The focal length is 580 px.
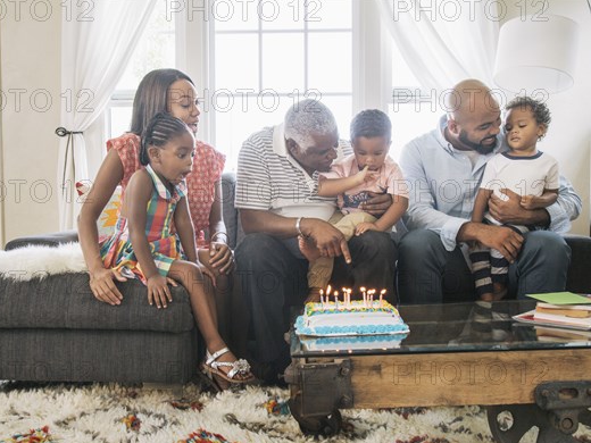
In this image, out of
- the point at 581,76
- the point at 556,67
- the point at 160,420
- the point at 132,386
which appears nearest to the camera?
the point at 160,420

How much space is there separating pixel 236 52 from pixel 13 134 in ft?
4.74

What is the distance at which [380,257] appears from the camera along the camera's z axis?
2.04 m

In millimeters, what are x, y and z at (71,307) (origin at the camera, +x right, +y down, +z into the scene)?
(-728, 278, 1850)

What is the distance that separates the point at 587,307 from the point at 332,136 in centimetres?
104

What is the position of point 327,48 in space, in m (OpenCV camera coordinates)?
(0.19, -1.01, 3.38)

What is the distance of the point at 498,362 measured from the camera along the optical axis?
1.26 m

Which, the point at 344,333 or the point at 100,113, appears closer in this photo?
the point at 344,333

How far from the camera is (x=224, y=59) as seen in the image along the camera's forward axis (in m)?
3.39

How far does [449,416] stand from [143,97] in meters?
1.50

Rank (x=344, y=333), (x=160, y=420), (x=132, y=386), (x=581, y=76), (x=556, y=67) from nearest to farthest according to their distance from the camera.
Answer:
(x=344, y=333) < (x=160, y=420) < (x=132, y=386) < (x=556, y=67) < (x=581, y=76)

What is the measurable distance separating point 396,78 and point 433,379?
2.47m

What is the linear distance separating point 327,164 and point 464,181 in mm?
623

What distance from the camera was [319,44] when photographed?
133 inches

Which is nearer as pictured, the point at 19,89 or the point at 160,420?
the point at 160,420

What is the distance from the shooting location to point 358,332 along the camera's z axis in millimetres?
1398

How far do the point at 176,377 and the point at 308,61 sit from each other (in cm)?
214

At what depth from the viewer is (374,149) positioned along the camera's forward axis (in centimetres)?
215

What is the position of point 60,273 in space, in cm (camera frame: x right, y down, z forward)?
(-79, 17, 192)

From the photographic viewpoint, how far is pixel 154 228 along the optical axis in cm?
200

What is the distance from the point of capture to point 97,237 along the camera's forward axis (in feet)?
6.39

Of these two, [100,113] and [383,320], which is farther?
[100,113]

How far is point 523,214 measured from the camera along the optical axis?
2240mm
